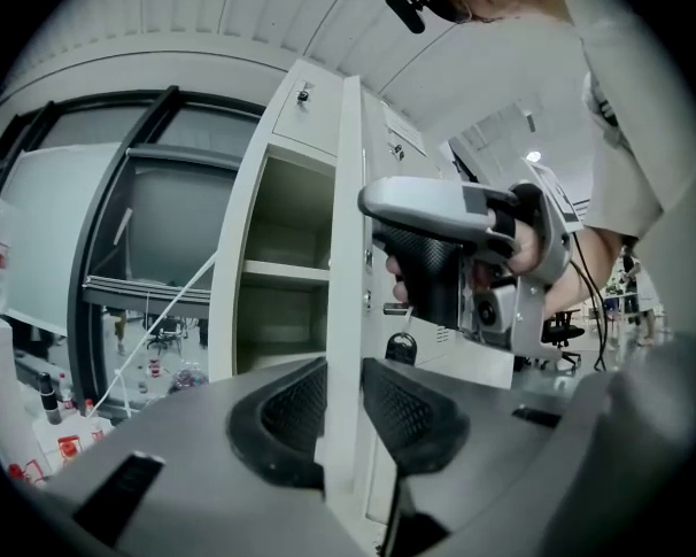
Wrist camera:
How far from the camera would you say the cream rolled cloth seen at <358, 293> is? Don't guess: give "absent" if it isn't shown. absent
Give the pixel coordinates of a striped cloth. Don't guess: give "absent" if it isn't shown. absent
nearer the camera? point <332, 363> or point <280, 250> Point <332, 363>
